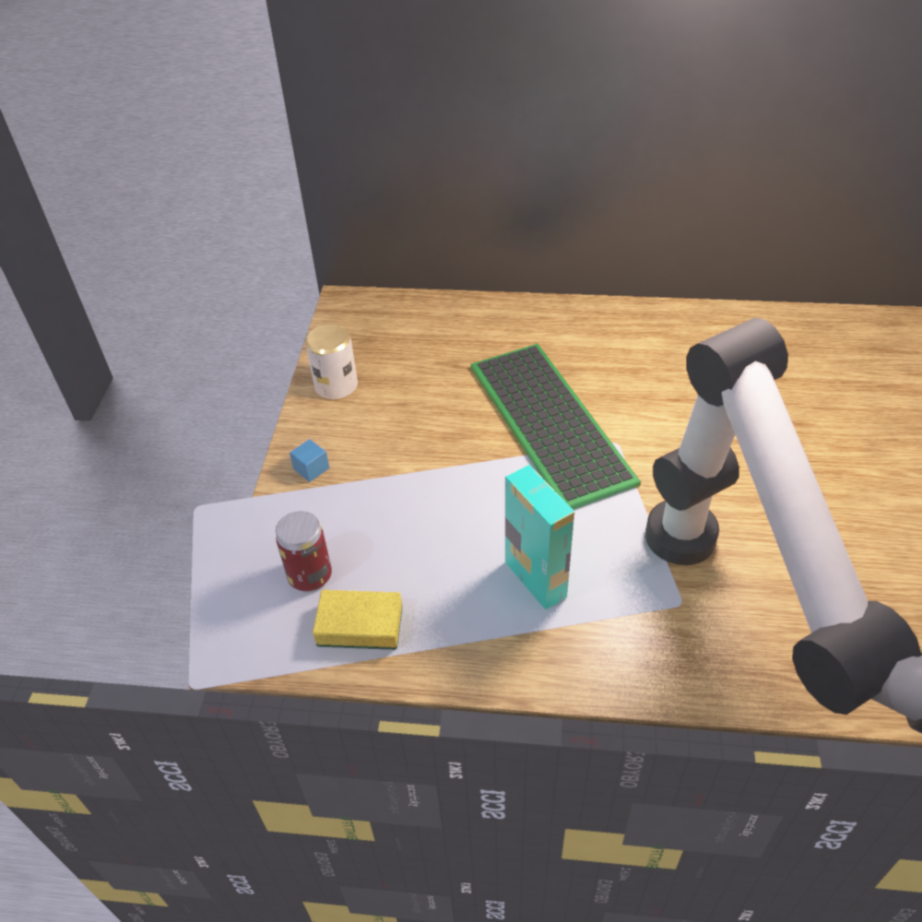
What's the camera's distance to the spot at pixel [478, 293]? 1.75 m
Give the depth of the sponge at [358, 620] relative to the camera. 1.23 m
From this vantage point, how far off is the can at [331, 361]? 1.50 m
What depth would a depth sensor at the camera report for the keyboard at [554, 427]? 1.48 m
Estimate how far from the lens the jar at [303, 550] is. 1.23 m
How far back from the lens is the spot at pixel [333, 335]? 1.51 m
